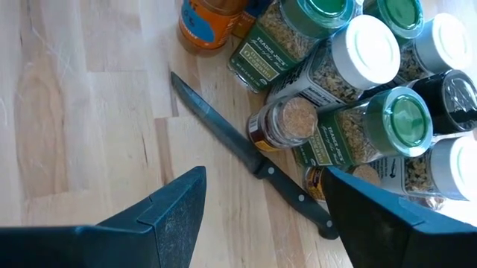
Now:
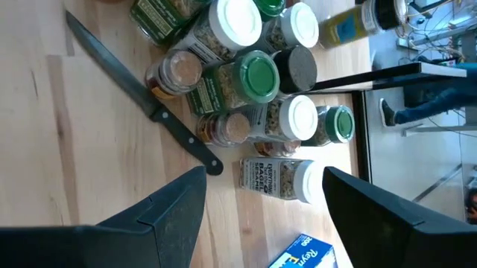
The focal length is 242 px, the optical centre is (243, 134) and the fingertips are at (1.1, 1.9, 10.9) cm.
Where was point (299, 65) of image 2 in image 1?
[457, 97]
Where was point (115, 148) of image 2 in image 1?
[220, 212]
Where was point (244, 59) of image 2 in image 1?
[386, 101]
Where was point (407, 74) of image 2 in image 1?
out of view
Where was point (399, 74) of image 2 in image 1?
out of view
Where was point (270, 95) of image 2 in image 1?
[423, 144]
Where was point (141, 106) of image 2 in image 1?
[245, 163]
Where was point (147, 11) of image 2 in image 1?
[249, 58]
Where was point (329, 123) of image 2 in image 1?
out of view
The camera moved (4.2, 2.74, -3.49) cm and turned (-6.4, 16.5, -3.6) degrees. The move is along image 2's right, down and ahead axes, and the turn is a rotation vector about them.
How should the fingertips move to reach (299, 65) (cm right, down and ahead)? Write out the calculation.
Same point in image 1: (457, 97)
Lens distortion: small
With the camera's turn undone = (457, 97) rotated by (6.4, -16.5, 3.6) degrees = (361, 87)
Parallax in x = 361 - 299 = 62 px
Pixels from centre = 361 - 243 = 118 px
Depth = (focal length * move right - pixels from centre * move ahead) / parallax = (242 * 4.2 - 118 * (-3.49)) / 62 = (1016.4 - (-411.82)) / 62 = 1428.22 / 62 = 23.0 cm
Right of the camera = (x - centre x) * depth / focal length = (299 - 243) * 23.0 / 242 = 5.3 cm
Down from the camera = (y - centre y) * depth / focal length = (65 - 134) * 23.0 / 242 = -6.6 cm
From the fingertips = (right, down, depth) - fingertips = (5.3, -6.6, 23.0) - (1.1, 1.9, 10.9) = (4.2, -8.5, 12.1) cm
Between the fingers? no
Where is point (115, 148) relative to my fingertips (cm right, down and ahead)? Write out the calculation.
Same point in image 1: (220, 212)
Lens distortion: small
With the camera's turn undone = (220, 212) rotated by (6.4, -16.5, 3.6) degrees = (143, 184)
Parallax in y = 184 - 148 = 36 px
Pixels from centre = 184 - 134 = 50 px
Depth = (focal length * move down - pixels from centre * move ahead) / parallax = (242 * 2.74 - 50 * (-3.49)) / 36 = (663.08 - (-174.5)) / 36 = 837.58 / 36 = 23.3 cm
Right of the camera = (x - centre x) * depth / focal length = (115 - 243) * 23.3 / 242 = -12.3 cm
Down from the camera = (y - centre y) * depth / focal length = (148 - 134) * 23.3 / 242 = 1.3 cm
From the fingertips = (right, down, depth) - fingertips = (-12.3, 1.3, 23.3) - (1.1, 1.9, 10.9) = (-13.4, -0.6, 12.4) cm
Between the fingers? no
